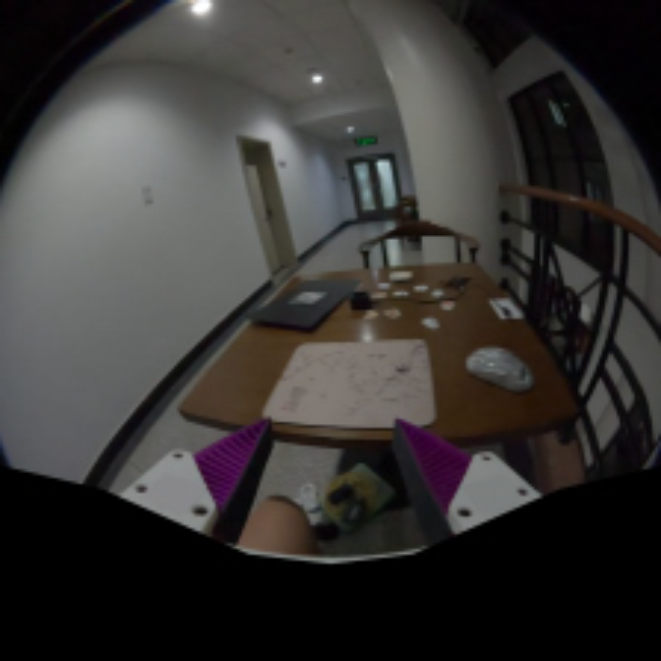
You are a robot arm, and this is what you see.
> Tap the dark laptop on its side nearest the pale grey mouse. Does it scoot left or right as the camera sees it?
left
> Hauling the dark laptop over to the pale grey mouse, which side of the dark laptop is the leading side, left or right?
right
> Flicking between left and right images of a stereo camera here, which would appear to jump less: the dark laptop or the pale grey mouse?
the dark laptop
